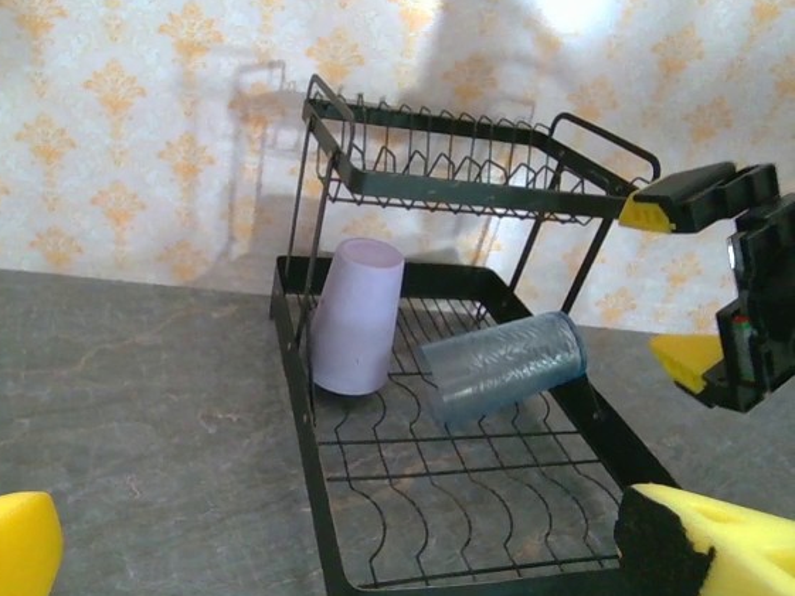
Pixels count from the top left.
Q1. Which side of the blue cup at (x=505, y=367), left or right in the image, would need padding to protect it from a sideways knock against the lavender cup at (x=356, y=316)?
A1. Left

Q2. Would denying that the lavender cup at (x=356, y=316) is to the left of the blue cup at (x=505, y=367) be a mistake?
A2. Yes

